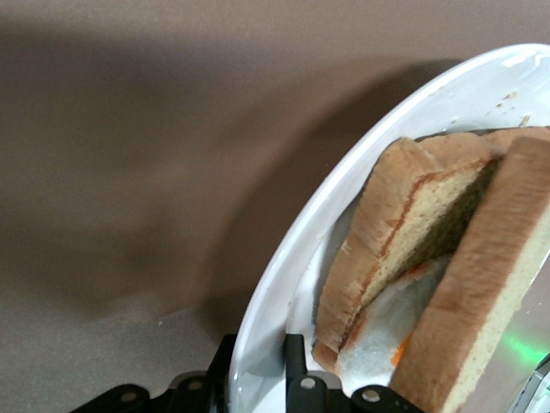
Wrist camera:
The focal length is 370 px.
how far between the point at (142,147) and the point at (302,372)
Give it in centimetres. Just the number.
9
how far between the top slice at pixel (491,279) and the point at (213,293)
Give it in centimetres. Just the number.
10
how far between the point at (544,362) and the point at (499,39)
Give it in centimetres. Just the number.
62
how far between the point at (19,360) and the point at (389,302)
Give it in centimetres. Just the number.
13
Which would the camera see as farther away: the point at (302,372) or the point at (142,147)?
point at (302,372)
Can you tell how far the top slice at pixel (491,279) is from the camera? Give it in centimetres. Just the number.
12
Of the point at (499,39) and the point at (544,362), which sits deeper in the scene?
point at (544,362)
